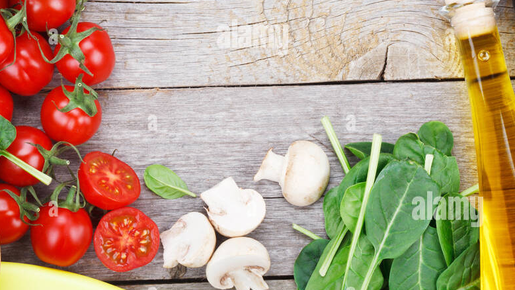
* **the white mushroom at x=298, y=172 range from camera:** 45.7 centimetres
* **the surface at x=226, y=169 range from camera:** 46.9 centimetres
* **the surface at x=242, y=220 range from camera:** 46.0 centimetres
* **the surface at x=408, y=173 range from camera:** 43.9 centimetres
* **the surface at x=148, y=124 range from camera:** 46.7 centimetres
